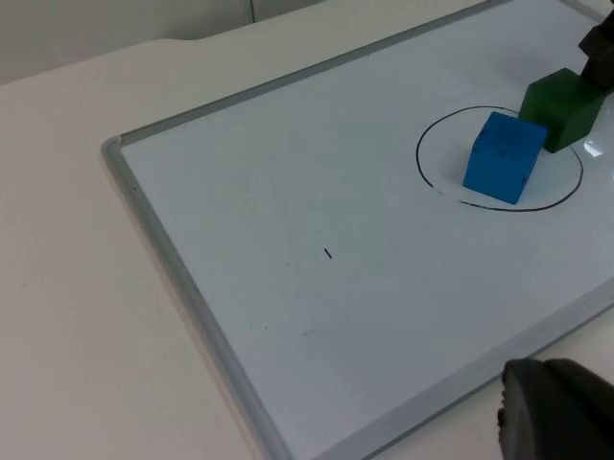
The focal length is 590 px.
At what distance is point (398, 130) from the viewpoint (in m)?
0.577

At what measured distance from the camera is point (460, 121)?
0.584 m

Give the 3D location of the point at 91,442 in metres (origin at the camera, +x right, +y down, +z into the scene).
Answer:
(-0.143, 0.132, 0.387)

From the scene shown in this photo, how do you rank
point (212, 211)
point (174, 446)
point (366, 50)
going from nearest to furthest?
1. point (174, 446)
2. point (212, 211)
3. point (366, 50)

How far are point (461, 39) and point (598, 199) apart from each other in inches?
10.55

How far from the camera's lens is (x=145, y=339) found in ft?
1.429

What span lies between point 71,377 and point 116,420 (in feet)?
0.165

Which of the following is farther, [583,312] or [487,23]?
[487,23]

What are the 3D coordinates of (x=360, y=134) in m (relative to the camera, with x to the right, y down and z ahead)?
(0.049, -0.104, 0.576)

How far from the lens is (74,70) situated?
666 millimetres

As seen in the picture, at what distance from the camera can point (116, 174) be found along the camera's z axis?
552 mm

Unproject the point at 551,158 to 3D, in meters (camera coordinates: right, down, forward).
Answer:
(0.221, -0.075, 0.545)

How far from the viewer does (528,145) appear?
1.578 feet

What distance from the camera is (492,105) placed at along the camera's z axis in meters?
0.599

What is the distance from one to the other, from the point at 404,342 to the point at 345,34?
1.373ft

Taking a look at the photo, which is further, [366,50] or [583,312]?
[366,50]

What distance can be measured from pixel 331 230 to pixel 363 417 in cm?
16.5

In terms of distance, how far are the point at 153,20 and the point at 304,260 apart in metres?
0.402

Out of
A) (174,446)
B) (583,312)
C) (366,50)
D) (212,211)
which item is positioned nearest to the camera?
(174,446)

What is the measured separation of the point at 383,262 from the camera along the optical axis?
0.474 metres

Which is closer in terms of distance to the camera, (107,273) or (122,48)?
(107,273)

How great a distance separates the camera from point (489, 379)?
408mm

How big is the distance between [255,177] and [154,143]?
0.115 metres
